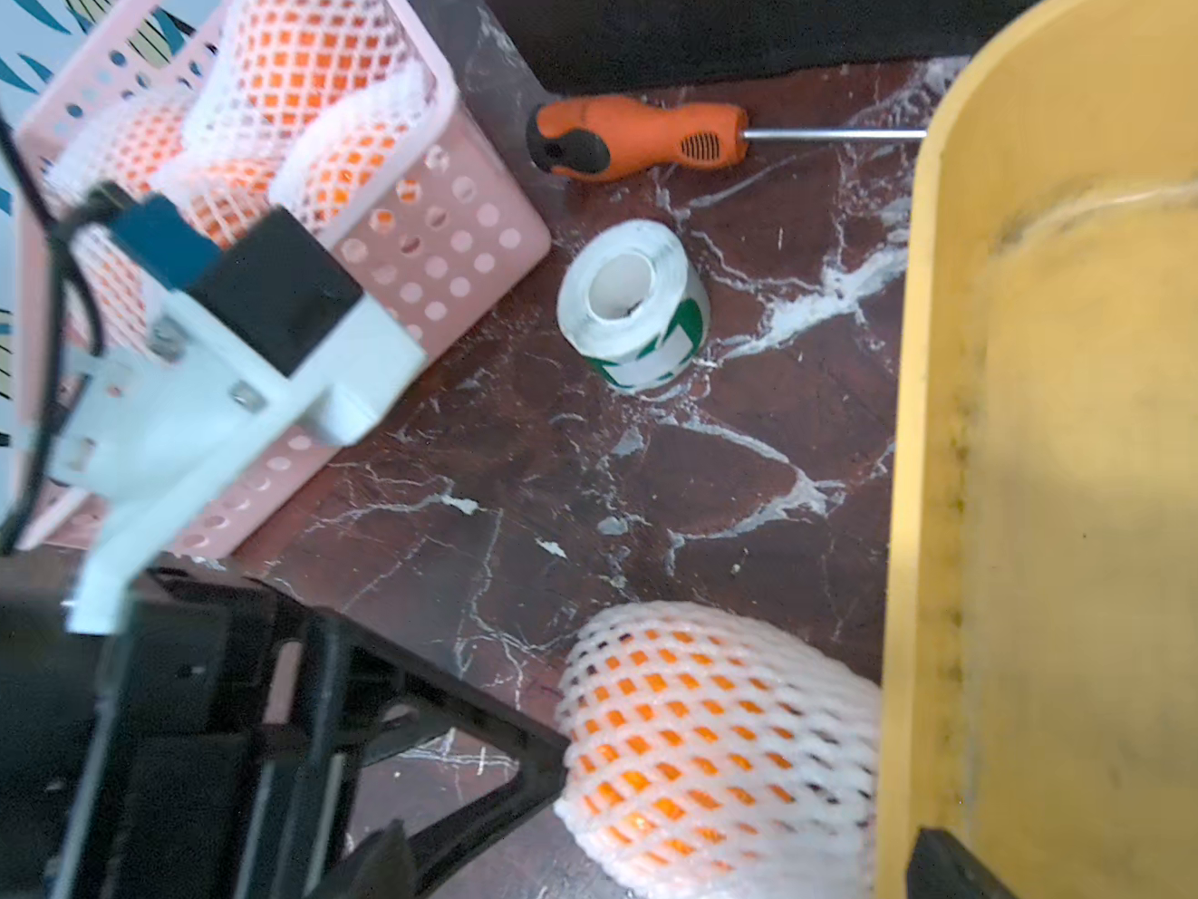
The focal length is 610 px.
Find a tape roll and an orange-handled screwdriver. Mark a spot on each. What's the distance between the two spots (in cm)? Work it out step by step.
Tape roll: pixel (634, 304), depth ~ 22.9 cm
Orange-handled screwdriver: pixel (604, 138), depth ~ 25.7 cm
Gap in the image plane ~ 7.5 cm
Depth gap = 25.7 - 22.9 = 2.8 cm
Total distance = sqrt(gap in the image plane**2 + depth gap**2) = sqrt(7.5**2 + 2.8**2) = 8.0 cm
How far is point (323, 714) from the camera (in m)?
0.110
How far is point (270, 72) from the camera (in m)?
0.311
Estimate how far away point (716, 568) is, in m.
0.214
